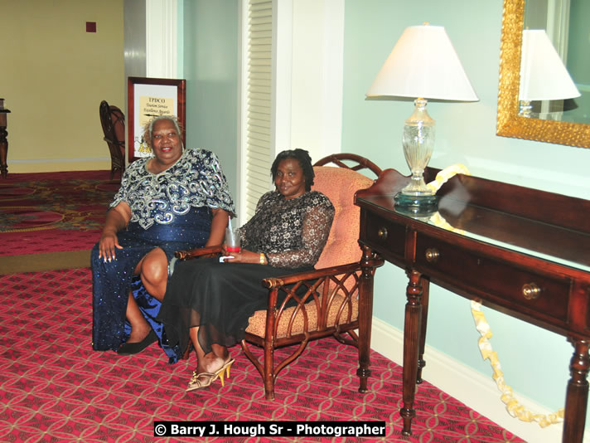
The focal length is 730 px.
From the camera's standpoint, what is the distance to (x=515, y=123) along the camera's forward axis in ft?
9.75

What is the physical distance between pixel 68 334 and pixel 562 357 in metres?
2.70

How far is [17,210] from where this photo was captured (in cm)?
762

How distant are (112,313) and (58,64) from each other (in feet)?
24.1

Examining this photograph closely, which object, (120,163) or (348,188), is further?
(120,163)

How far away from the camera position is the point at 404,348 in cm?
305

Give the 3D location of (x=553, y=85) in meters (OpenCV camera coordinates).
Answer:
(0.99, -0.52, 2.79)

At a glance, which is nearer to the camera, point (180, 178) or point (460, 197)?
point (460, 197)

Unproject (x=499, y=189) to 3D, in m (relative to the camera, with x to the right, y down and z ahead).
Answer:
(0.83, -0.13, 2.98)

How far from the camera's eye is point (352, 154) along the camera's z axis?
12.9ft

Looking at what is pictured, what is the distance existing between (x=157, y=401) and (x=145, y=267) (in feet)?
2.37

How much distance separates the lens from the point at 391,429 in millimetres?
3161

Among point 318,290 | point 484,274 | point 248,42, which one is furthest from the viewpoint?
point 248,42

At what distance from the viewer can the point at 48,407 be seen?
3.29m

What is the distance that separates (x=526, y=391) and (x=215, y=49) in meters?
3.42

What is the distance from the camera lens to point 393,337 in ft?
12.9

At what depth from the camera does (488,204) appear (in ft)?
9.96

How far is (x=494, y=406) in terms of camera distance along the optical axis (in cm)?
325

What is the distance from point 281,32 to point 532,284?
2447mm

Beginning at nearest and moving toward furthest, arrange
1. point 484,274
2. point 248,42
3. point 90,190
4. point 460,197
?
1. point 484,274
2. point 460,197
3. point 248,42
4. point 90,190

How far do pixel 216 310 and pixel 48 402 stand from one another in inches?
34.8

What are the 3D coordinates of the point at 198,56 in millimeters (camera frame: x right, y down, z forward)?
(-762, -1297, 5726)

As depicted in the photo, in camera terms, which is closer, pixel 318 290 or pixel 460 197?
pixel 460 197
